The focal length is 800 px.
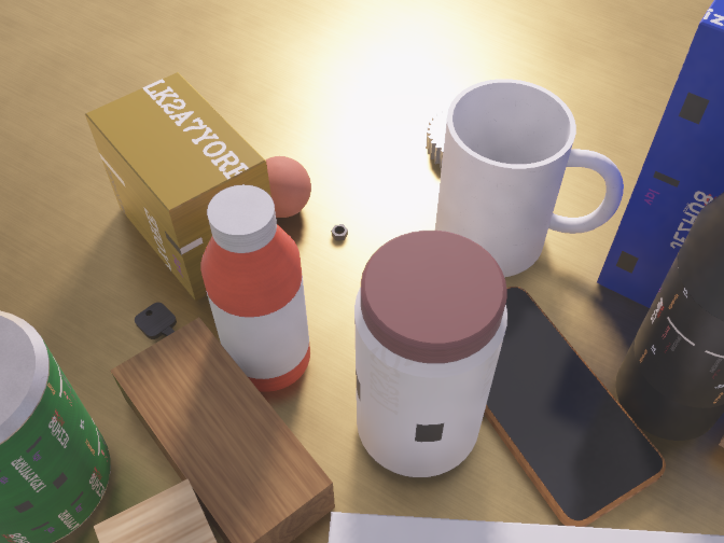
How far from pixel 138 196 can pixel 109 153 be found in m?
0.031

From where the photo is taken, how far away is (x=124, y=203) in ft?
1.686

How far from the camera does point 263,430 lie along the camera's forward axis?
0.405 metres

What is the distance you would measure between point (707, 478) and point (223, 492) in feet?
0.835

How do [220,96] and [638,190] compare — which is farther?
[220,96]

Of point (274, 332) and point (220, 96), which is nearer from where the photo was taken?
point (274, 332)

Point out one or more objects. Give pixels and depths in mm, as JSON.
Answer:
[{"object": "block", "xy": [224, 439], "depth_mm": 403}, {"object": "box", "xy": [172, 168], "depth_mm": 443}, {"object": "ball", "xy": [288, 185], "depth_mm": 503}, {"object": "key", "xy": [155, 321], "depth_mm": 480}]

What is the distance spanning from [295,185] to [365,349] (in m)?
0.187

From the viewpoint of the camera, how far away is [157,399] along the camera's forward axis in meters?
0.416

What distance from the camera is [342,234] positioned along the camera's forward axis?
0.517 m

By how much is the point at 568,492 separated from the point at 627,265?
0.143 meters

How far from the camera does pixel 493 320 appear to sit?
1.070ft

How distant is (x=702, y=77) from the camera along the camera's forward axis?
359 millimetres

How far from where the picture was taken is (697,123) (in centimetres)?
37.7

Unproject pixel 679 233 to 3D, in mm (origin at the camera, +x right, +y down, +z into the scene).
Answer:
(174, -21, 431)

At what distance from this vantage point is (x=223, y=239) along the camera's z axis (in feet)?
1.192

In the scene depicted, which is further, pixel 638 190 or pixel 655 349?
pixel 638 190

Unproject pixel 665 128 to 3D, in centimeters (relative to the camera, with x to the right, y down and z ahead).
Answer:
(15.0, -7.1, 39.0)
